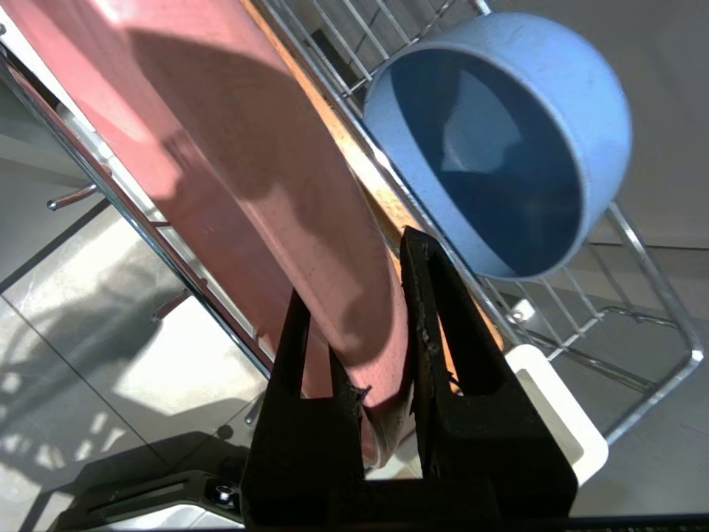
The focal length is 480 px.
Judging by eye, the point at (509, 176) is 25.8 centimeters from the camera.
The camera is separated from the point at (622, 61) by 28.0 centimeters.
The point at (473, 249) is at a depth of 27.2 centimeters.
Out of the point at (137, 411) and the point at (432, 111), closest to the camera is the point at (432, 111).
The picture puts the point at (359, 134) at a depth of 25.6 centimeters.
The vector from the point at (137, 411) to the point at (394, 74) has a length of 61.7 centimeters.
